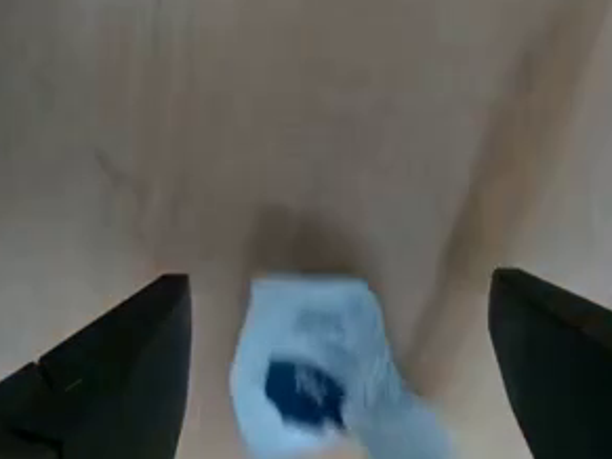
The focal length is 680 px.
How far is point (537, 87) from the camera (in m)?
0.10
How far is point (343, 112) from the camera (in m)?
0.10
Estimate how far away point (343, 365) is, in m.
0.12
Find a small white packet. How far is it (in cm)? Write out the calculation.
Position in the image: (320, 392)
Edge pixels: (236, 357), (419, 399)
Apparent size = sqrt((419 - 236)^2 + (399 - 357)^2) = 188 px
Actual size ≈ 3.5 cm
Distance from the camera = focal length * actual size / apparent size = 680 * 3.5 / 188 = 12.7 cm
